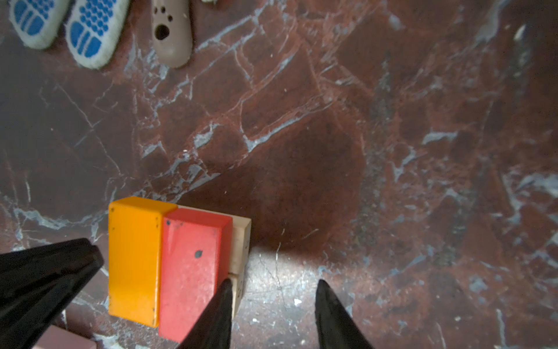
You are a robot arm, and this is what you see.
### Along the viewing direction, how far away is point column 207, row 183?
About 11.6 centimeters.

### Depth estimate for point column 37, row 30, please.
About 11.4 centimeters.

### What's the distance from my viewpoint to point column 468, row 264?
About 10.0 centimeters.

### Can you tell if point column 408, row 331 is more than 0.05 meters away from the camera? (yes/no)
Yes.

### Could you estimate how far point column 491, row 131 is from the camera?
About 9.1 centimeters.

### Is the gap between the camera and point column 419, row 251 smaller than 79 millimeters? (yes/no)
No.

